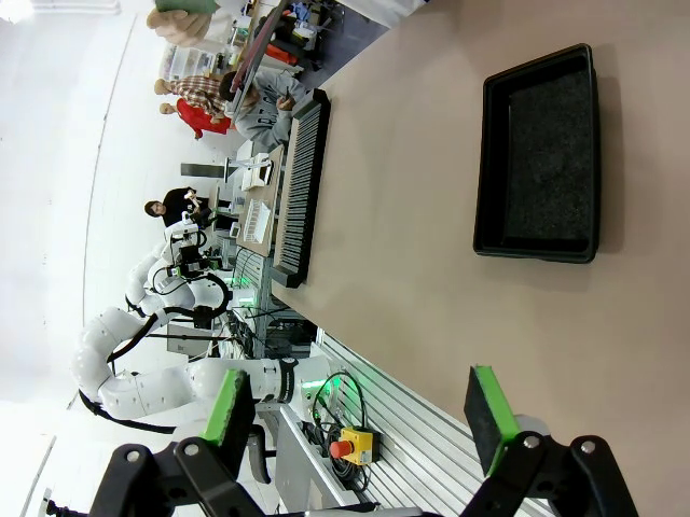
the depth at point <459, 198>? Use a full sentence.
As far as I can tell, point <459, 198> is 17.6 inches from the camera.
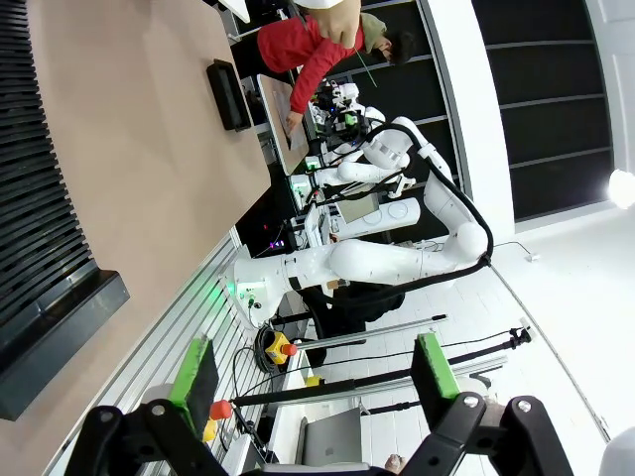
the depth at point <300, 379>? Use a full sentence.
As far as I can tell, point <300, 379> is 49.7 inches from the camera.
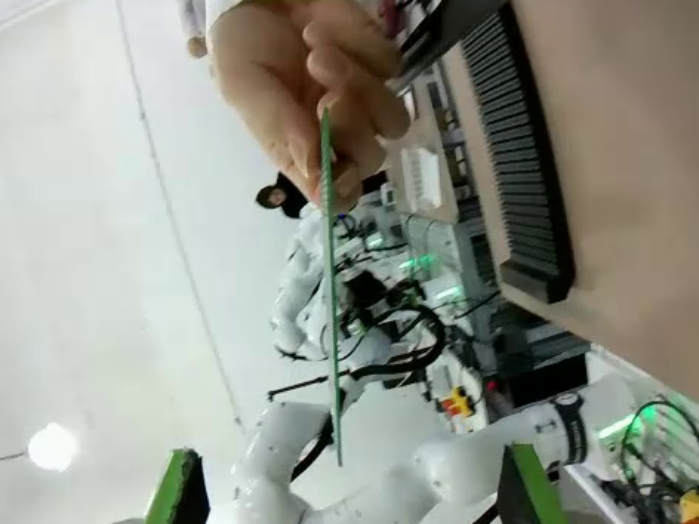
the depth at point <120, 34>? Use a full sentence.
As far as I can tell, point <120, 34> is 180.3 inches from the camera.
